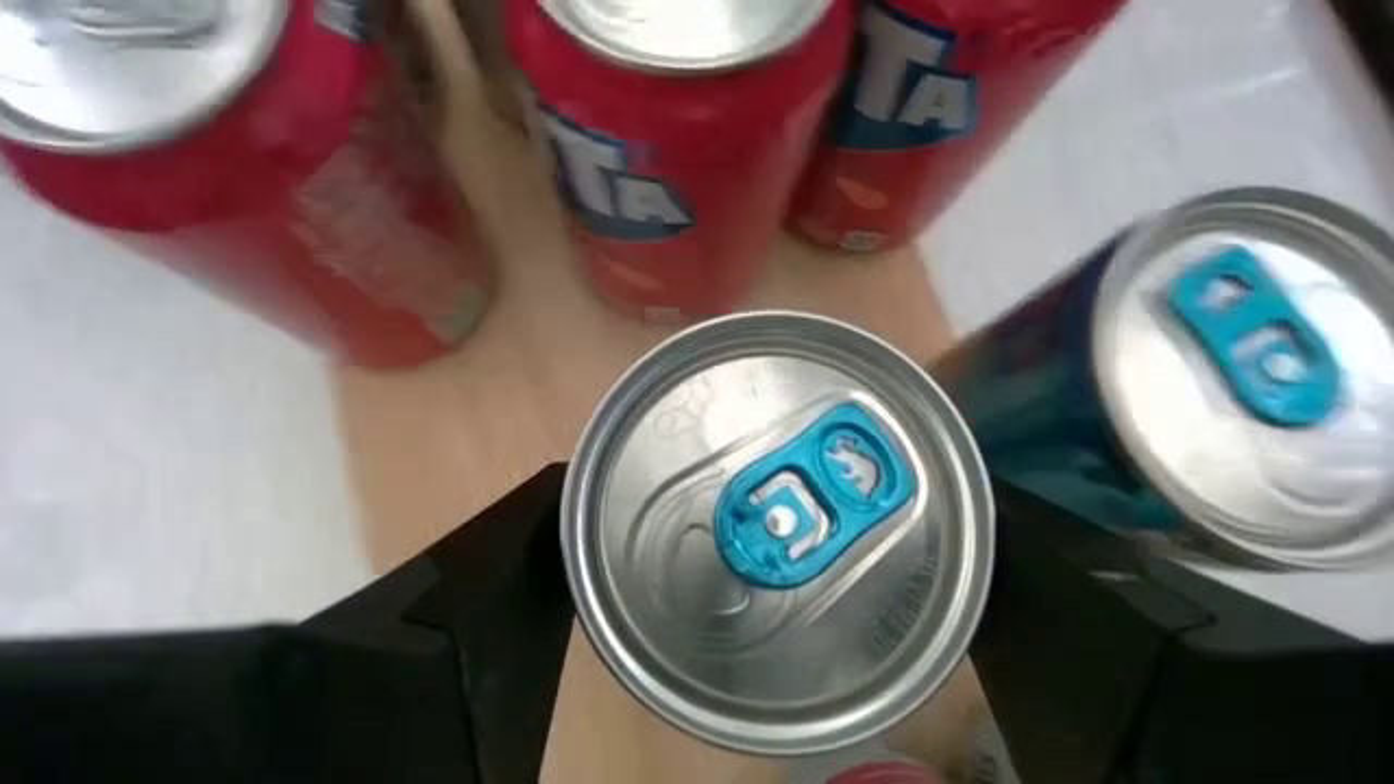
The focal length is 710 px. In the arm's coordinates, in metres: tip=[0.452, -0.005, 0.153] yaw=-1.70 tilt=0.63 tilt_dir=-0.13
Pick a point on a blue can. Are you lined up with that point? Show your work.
Blue can: at (778, 512)
Where the gripper would land, going straight down: (758, 513)
Gap right in the picture ≈ 0.000 m
Gap up in the picture ≈ -0.003 m
Picture right, in the arm's axes = (cos(yaw), sin(yaw)) = (cos(-1.70), sin(-1.70)) = (-0.129, -0.992)
Picture up, in the arm's axes = (-sin(yaw), cos(yaw)) = (0.992, -0.129)
Move = gap right × picture right + gap up × picture up = 0.000 × (-0.129, -0.992) + (-0.003) × (0.992, -0.129) = (-0.003, 0.000) m
Target = tip + move = (0.452, -0.005) + (-0.003, 0.000) = (0.449, -0.005) m
Distance to move = √((-0.003)² + 0.000²) = 0.003 m
Lined up (within 0.02 m)? 0.003 < 0.02, so yes
